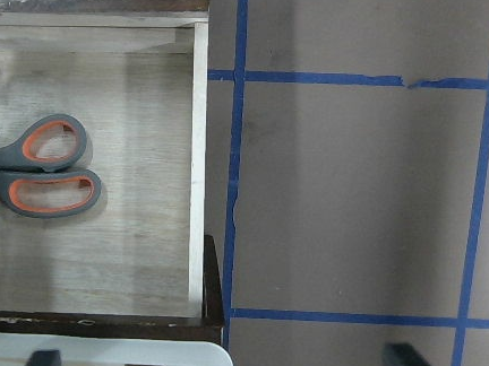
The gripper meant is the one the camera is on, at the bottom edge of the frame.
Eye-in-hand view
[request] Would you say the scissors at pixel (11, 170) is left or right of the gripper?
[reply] left
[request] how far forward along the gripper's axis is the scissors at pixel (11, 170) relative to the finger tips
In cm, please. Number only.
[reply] 23.8
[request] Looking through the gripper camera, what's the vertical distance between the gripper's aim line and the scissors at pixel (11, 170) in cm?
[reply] up: 3.1
